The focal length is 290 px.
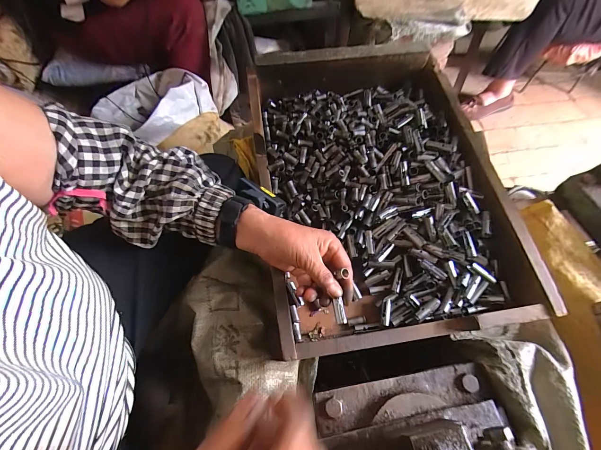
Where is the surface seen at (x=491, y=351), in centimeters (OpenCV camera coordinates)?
(23.9, 15.8, 36.3)

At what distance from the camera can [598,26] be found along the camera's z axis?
3.158 ft

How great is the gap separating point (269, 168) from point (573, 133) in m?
1.381

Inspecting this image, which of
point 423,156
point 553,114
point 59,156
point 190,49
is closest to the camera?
point 59,156

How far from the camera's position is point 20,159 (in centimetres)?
25.3

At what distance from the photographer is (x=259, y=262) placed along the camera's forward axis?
430mm

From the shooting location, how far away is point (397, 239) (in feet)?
1.400

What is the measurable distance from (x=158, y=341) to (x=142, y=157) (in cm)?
35.8

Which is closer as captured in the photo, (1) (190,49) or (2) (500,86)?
(1) (190,49)

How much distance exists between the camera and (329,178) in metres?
0.453

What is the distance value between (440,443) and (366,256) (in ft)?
0.744

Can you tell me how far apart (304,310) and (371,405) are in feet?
0.456

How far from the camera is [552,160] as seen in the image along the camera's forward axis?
1.092 m

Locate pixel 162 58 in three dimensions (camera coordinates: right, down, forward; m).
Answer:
(-0.414, -0.499, 0.868)

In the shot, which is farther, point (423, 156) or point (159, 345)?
point (159, 345)

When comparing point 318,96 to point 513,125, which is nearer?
point 318,96

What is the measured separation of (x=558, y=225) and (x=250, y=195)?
519 millimetres

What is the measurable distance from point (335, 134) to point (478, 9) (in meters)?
0.789

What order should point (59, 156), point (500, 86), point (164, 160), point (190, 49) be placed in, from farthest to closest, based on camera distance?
1. point (500, 86)
2. point (190, 49)
3. point (164, 160)
4. point (59, 156)

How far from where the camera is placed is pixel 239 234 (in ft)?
1.157

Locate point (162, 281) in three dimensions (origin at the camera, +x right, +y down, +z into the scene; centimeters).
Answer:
(-24.6, 10.2, 51.8)

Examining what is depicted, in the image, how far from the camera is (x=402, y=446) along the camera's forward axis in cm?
29.7

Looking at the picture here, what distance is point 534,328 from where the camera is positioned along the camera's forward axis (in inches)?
16.11
